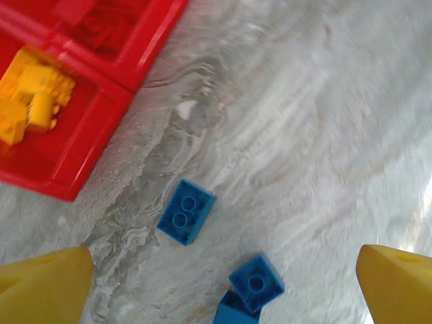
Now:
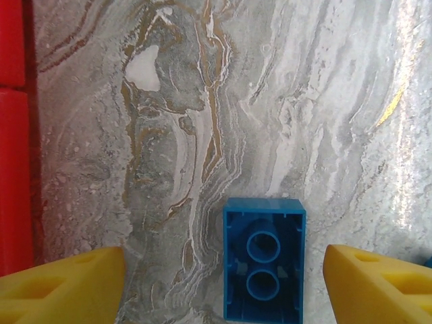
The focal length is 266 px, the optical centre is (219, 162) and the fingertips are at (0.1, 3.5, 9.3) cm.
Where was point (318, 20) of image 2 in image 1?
[266, 124]
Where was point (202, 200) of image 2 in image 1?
[178, 177]
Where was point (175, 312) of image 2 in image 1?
[136, 224]
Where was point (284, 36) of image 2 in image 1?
[249, 124]
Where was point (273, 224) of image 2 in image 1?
[196, 193]
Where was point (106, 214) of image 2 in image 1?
[133, 162]
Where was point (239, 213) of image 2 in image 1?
[186, 184]
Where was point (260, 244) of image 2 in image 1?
[188, 203]
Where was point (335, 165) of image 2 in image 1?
[242, 191]
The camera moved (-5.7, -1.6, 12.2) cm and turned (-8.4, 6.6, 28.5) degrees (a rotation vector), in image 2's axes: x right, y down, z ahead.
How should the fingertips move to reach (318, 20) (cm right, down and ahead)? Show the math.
In image 1: (266, 124)
Lens distortion: small
With the camera's turn undone = (266, 124) rotated by (8.4, -6.6, -28.5) degrees = (203, 74)
Disparity in x = 203 − 318 = -115 px
Pixels from centre = 203 − 219 = -16 px
Depth = (focal length × move right − pixels from centre × move ahead) ÷ disparity = (266 × (-5.7) − (-16) × 12.2) ÷ (-115) = (-1516.2 − (-195.2)) ÷ (-115) = -1321 ÷ (-115) = 11.5 cm
Right of the camera = (x − centre x) × depth ÷ focal length = (318 − 219) × 11.5 ÷ 266 = 4.3 cm
Down from the camera = (y − centre y) × depth ÷ focal length = (20 − 162) × 11.5 ÷ 266 = -6.1 cm
From the fingertips = (right, down, depth) − fingertips = (4.3, -6.1, 11.5) − (0.1, 3.5, 9.3) = (4.2, -9.6, 2.2) cm
Between the fingers? no
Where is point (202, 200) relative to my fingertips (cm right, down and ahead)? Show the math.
In image 1: (178, 177)
Lens distortion: small
With the camera's turn undone = (178, 177) rotated by (8.4, -6.6, -28.5) degrees = (150, 165)
Disparity in x = 150 − 202 = -52 px
Pixels from centre = 150 − 219 = -69 px
Depth = (focal length × move right − pixels from centre × move ahead) ÷ disparity = (266 × (-5.7) − (-69) × 12.2) ÷ (-52) = (-1516.2 − (-841.8)) ÷ (-52) = -674.4 ÷ (-52) = 13.0 cm
Right of the camera = (x − centre x) × depth ÷ focal length = (202 − 219) × 13.0 ÷ 266 = -0.8 cm
Down from the camera = (y − centre y) × depth ÷ focal length = (200 − 162) × 13.0 ÷ 266 = 1.9 cm
From the fingertips = (right, down, depth) − fingertips = (-0.8, 1.9, 13.0) − (0.1, 3.5, 9.3) = (-0.9, -1.6, 3.7) cm
Between the fingers? no
